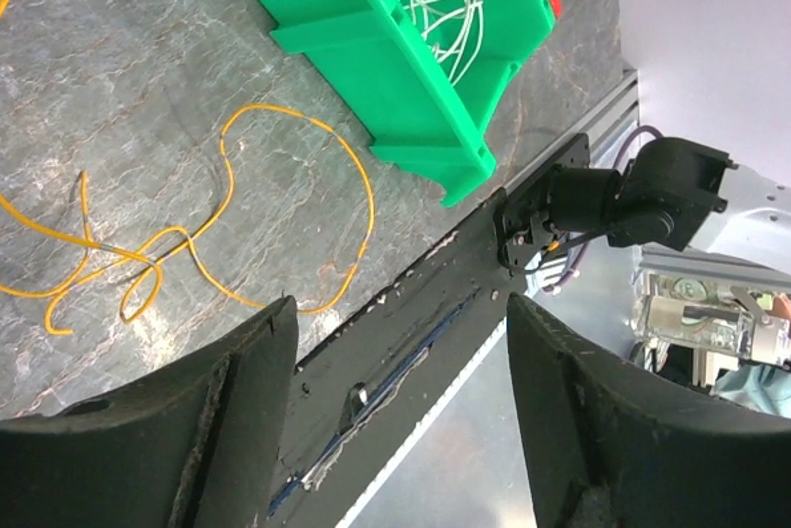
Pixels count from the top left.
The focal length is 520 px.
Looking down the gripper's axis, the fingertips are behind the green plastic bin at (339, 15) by 13.9 centimeters.
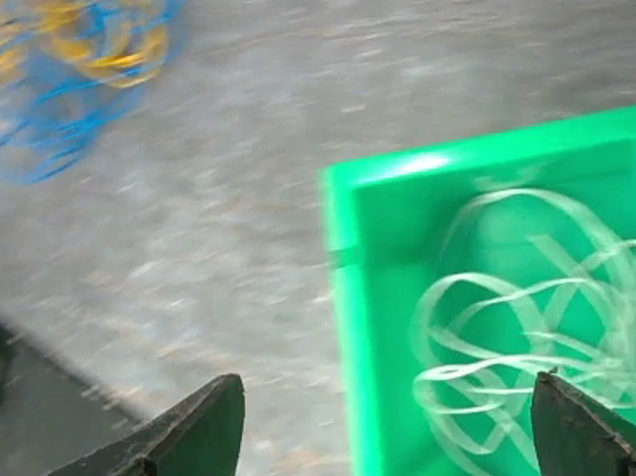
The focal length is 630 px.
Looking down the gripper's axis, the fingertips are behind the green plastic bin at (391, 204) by 11.3 centimeters.
